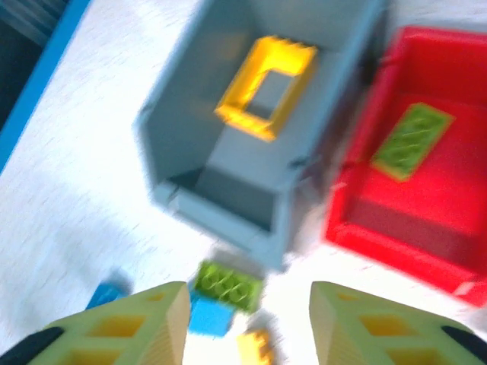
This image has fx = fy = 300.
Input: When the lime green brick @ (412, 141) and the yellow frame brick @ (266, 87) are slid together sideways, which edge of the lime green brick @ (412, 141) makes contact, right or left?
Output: Left.
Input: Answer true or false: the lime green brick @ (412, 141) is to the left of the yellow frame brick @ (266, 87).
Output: False.
